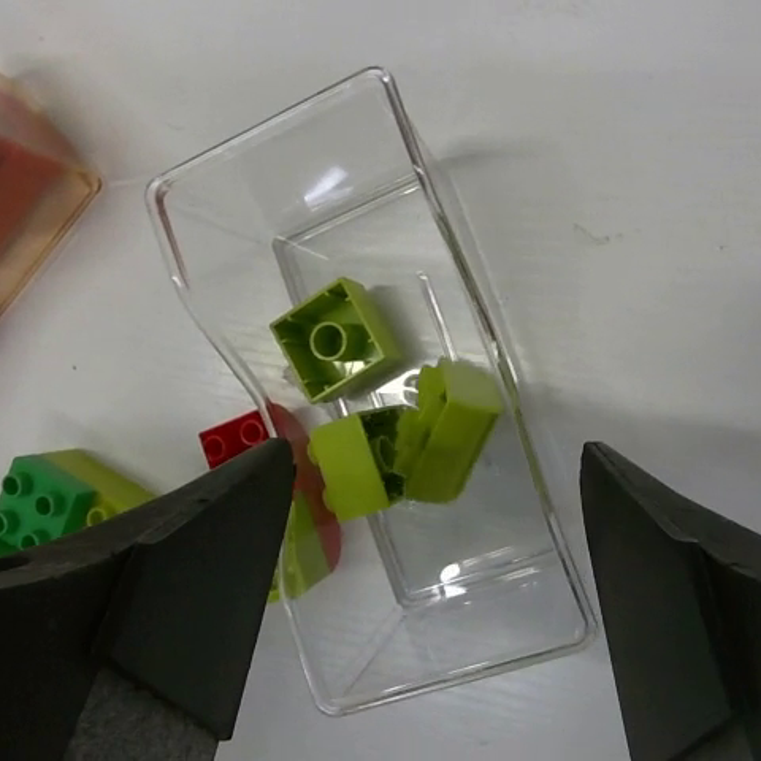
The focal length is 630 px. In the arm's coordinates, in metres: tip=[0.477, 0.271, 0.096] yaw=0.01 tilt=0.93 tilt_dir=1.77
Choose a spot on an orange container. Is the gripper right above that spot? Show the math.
Orange container: pixel (0, 176)
Where the gripper would land: (474, 443)
Error right in the picture ≈ -0.173 m
Error up in the picture ≈ 0.094 m
Picture right, in the arm's axes = (cos(yaw), sin(yaw)) = (cos(0.01), sin(0.01)) = (1.000, 0.010)
Picture up, in the arm's axes = (-sin(yaw), cos(yaw)) = (-0.010, 1.000)
Move = error right · picture right + error up · picture up = -0.173 · (1.000, 0.010) + 0.094 · (-0.010, 1.000) = (-0.174, 0.092) m
Goal = tip + move = (0.477, 0.271) + (-0.174, 0.092) = (0.303, 0.363) m
Distance to move = √((-0.174)² + 0.092²) = 0.197 m
Lined up (within 0.02 m)? 0.197 ≥ 0.02, so no
